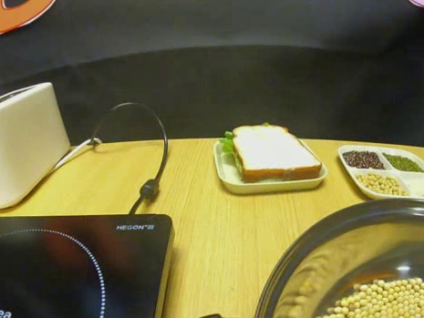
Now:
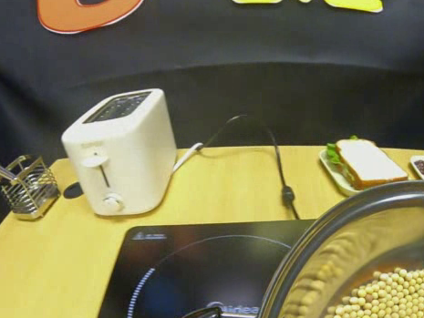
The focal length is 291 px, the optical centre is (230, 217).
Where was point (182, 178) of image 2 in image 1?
[62, 173]
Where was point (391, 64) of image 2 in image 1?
[325, 42]
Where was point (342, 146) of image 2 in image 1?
[240, 133]
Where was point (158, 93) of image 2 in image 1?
[43, 86]
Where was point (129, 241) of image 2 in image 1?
out of view
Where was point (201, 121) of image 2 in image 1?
[106, 116]
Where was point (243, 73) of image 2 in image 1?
[147, 61]
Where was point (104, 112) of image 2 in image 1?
out of view
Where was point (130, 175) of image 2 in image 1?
out of view
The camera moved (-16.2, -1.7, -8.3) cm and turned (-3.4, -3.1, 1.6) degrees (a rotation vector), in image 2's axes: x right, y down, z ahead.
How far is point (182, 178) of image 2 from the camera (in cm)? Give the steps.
Same point in image 1: (62, 173)
Lens distortion: too large to triangulate
Depth ≈ 48.6 cm
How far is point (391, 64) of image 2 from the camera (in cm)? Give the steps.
Same point in image 1: (325, 42)
Lens distortion: too large to triangulate
Depth ≈ 47.6 cm
